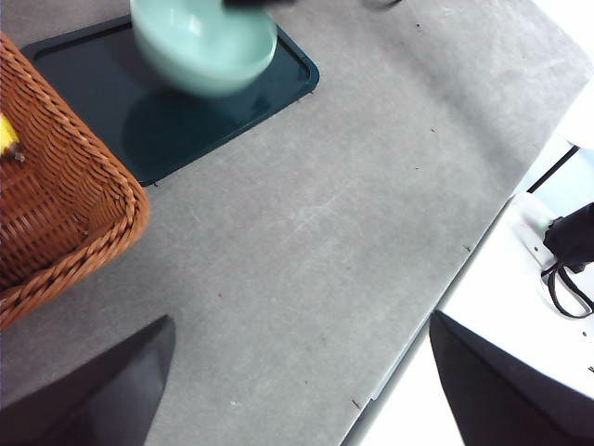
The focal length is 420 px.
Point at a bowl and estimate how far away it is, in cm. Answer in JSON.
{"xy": [203, 41], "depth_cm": 41.7}
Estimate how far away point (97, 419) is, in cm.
8.4
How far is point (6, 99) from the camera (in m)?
0.306
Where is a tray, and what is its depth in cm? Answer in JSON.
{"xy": [186, 122], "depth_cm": 39.9}
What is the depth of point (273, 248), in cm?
37.8
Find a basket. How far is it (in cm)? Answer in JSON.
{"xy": [56, 204], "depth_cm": 31.6}
